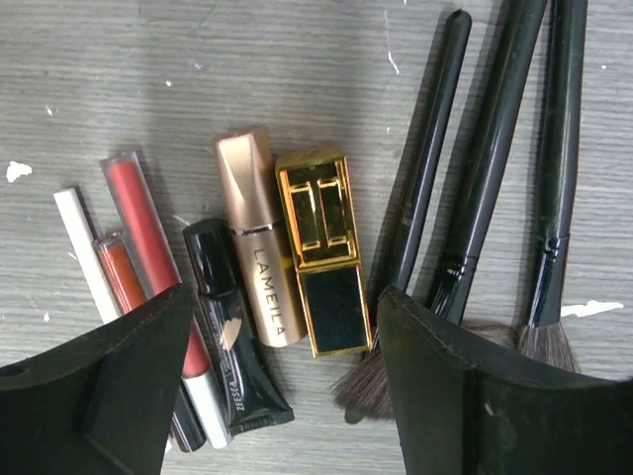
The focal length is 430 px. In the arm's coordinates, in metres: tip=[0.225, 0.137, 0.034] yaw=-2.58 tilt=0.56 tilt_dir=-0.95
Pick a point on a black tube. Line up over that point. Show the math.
Black tube: at (230, 323)
Going straight down, the gripper lands at: (282, 288)
Error right in the picture ≈ -0.019 m
Error up in the picture ≈ -0.015 m
Picture right, in the arm's axes = (cos(yaw), sin(yaw)) = (cos(-2.58), sin(-2.58)) = (-0.846, -0.533)
Picture up, in the arm's axes = (-sin(yaw), cos(yaw)) = (0.533, -0.846)
Move = error right × picture right + error up × picture up = -0.019 × (-0.846, -0.533) + (-0.015) × (0.533, -0.846) = (0.008, 0.023) m
Target = tip + move = (0.225, 0.137) + (0.008, 0.023) = (0.233, 0.160) m
Length of the move = √(0.008² + 0.023²) = 0.024 m
Lined up to begin with (within 0.02 m)? 0.024 ≥ 0.02, so no
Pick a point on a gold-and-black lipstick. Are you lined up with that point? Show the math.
Gold-and-black lipstick: at (325, 246)
Going straight down, the gripper lands at: (282, 288)
Error right in the picture ≈ 0.016 m
Error up in the picture ≈ 0.017 m
Picture right, in the arm's axes = (cos(yaw), sin(yaw)) = (cos(-2.58), sin(-2.58)) = (-0.846, -0.533)
Picture up, in the arm's axes = (-sin(yaw), cos(yaw)) = (0.533, -0.846)
Move = error right × picture right + error up × picture up = 0.016 × (-0.846, -0.533) + 0.017 × (0.533, -0.846) = (-0.004, -0.023) m
Target = tip + move = (0.225, 0.137) + (-0.004, -0.023) = (0.221, 0.114) m
Length of the move = √((-0.004)² + (-0.023)²) = 0.023 m
Lined up (within 0.02 m)? 0.023 ≥ 0.02, so no
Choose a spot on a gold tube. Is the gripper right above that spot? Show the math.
Gold tube: at (256, 228)
Going straight down, the gripper lands at: (282, 288)
Error right in the picture ≈ -0.008 m
Error up in the picture ≈ 0.023 m
Picture right, in the arm's axes = (cos(yaw), sin(yaw)) = (cos(-2.58), sin(-2.58)) = (-0.846, -0.533)
Picture up, in the arm's axes = (-sin(yaw), cos(yaw)) = (0.533, -0.846)
Move = error right × picture right + error up × picture up = -0.008 × (-0.846, -0.533) + 0.023 × (0.533, -0.846) = (0.019, -0.015) m
Target = tip + move = (0.225, 0.137) + (0.019, -0.015) = (0.244, 0.122) m
Length of the move = √(0.019² + (-0.015)²) = 0.024 m
Lined up (within 0.02 m)? 0.024 ≥ 0.02, so no
